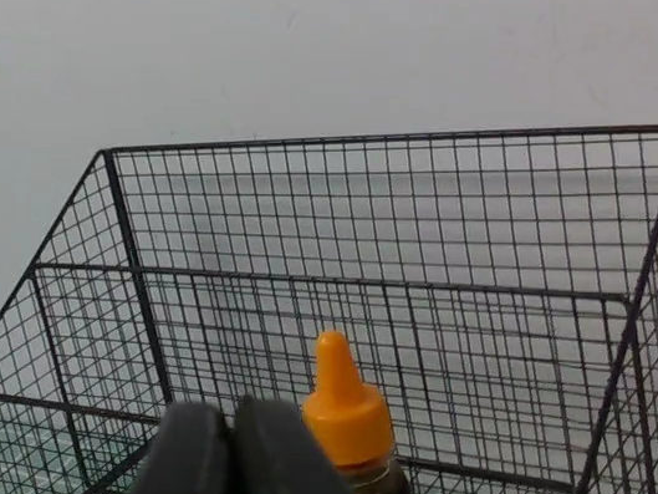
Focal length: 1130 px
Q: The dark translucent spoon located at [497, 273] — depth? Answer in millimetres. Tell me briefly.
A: I can't answer that: there isn't a dark translucent spoon in the photo.
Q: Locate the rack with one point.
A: [393, 248]
